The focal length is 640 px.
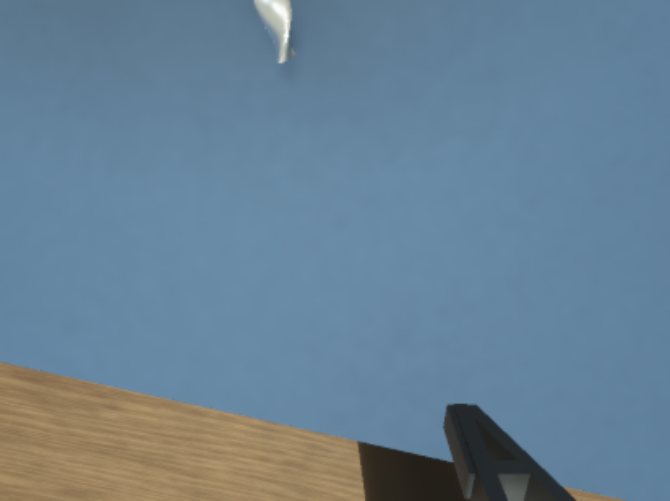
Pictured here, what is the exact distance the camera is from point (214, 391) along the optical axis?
0.20 meters

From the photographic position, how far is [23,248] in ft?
0.57

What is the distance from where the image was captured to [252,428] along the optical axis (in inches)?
39.00

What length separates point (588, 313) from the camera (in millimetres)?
198

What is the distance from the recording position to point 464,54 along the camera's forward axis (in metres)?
0.16

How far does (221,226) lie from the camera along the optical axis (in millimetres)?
176

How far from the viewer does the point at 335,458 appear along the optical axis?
3.375 ft

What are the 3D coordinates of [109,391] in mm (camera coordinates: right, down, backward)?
(-335, 210, -941)

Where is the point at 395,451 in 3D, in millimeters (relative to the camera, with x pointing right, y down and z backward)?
(47, 158, -511)

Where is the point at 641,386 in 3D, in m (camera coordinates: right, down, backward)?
(0.098, 0.044, -0.212)

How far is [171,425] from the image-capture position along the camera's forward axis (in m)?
0.98

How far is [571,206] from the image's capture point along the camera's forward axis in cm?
18.1

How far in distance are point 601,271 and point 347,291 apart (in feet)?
0.24
